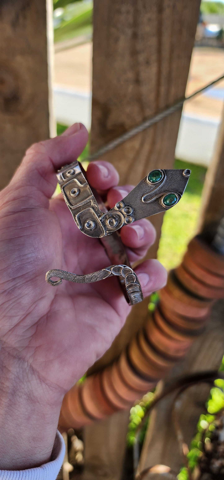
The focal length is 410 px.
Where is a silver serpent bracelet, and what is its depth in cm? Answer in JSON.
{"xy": [115, 218], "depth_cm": 21.1}
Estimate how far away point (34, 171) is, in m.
0.241
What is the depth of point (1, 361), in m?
0.227
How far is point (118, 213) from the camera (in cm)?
21.0
